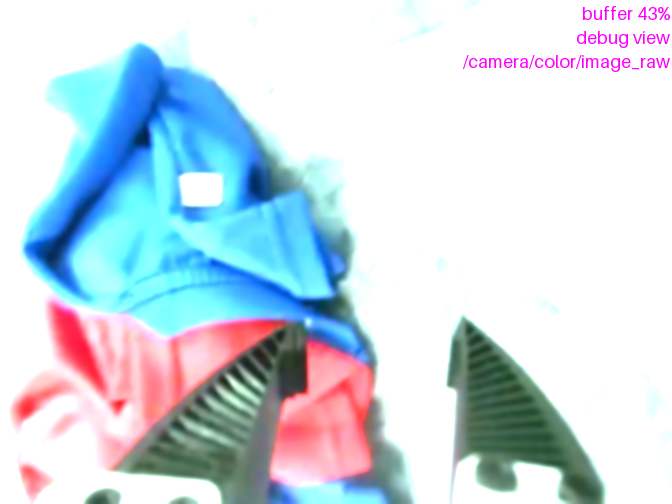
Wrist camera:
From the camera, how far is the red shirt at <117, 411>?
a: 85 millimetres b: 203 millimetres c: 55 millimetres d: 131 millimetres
b
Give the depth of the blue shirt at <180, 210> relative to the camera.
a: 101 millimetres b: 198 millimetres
b
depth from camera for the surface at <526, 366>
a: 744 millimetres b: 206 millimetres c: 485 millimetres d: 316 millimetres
b
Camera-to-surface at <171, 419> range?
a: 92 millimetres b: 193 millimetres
a
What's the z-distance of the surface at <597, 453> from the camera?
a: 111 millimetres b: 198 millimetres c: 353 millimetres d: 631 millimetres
b
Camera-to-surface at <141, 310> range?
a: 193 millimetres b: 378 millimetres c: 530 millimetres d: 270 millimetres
a
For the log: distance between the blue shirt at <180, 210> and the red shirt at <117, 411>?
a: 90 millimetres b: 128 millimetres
a
